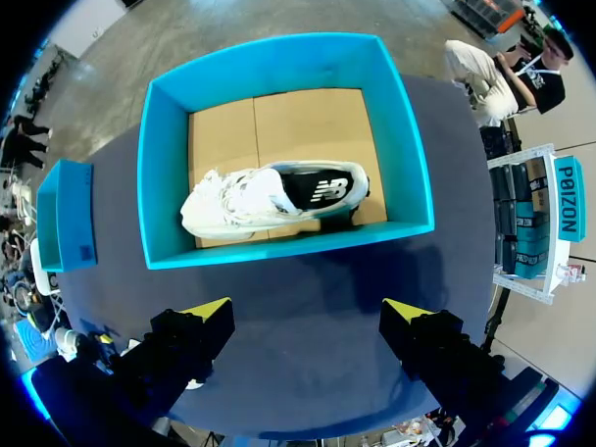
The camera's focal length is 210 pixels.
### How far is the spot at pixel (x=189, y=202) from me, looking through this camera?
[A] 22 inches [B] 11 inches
B

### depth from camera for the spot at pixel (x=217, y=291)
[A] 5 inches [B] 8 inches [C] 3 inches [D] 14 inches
D

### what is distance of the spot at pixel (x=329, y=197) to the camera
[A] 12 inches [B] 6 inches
A

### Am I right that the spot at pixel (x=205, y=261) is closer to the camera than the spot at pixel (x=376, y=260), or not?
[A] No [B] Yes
B

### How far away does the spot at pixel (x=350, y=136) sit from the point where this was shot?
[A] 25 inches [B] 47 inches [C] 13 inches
C

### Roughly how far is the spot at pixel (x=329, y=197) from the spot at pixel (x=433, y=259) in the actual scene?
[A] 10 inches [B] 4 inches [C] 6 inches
A

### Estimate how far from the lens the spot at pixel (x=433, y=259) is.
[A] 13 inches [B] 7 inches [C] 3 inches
A

